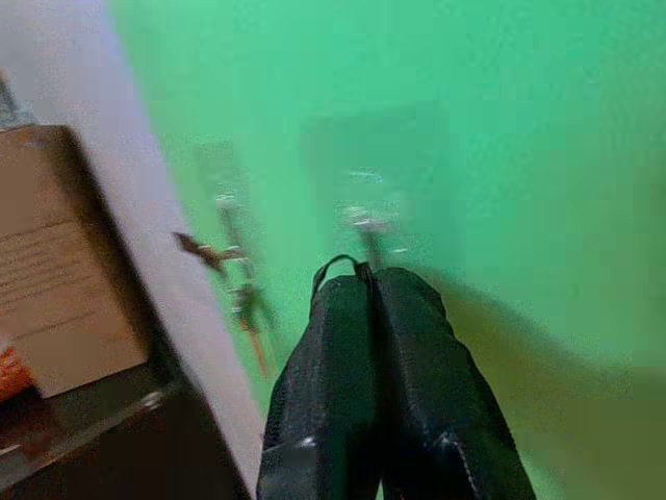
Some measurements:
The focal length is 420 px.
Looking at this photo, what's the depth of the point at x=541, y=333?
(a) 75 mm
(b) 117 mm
a
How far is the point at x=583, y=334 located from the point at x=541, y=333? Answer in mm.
8 mm
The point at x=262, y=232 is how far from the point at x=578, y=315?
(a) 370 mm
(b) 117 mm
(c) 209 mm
b
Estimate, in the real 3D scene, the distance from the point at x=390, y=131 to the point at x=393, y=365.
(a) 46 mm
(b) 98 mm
a
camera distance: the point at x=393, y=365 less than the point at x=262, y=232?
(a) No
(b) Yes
b
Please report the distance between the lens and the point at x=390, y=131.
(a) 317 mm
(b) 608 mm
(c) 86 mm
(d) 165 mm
c
